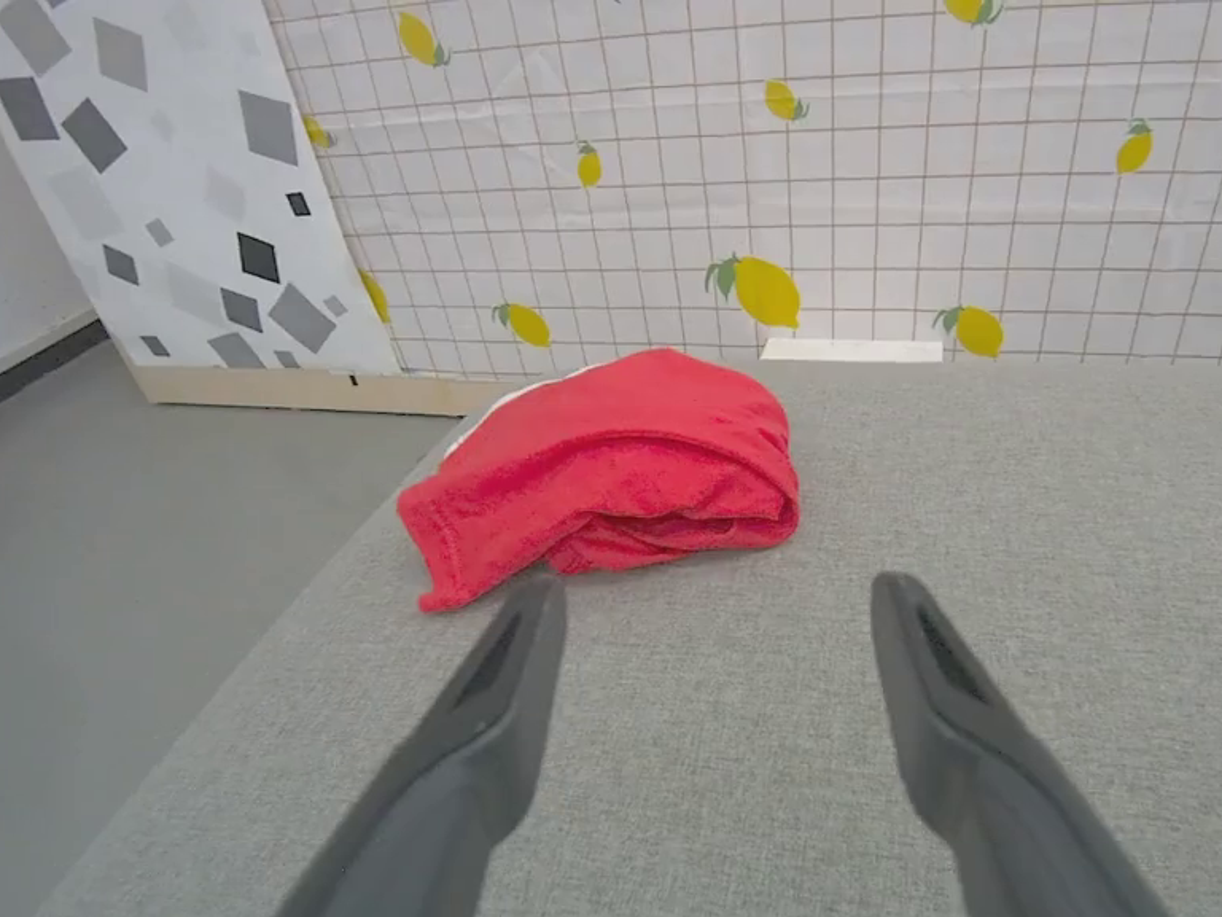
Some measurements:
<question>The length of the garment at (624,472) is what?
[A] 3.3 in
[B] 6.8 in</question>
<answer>B</answer>
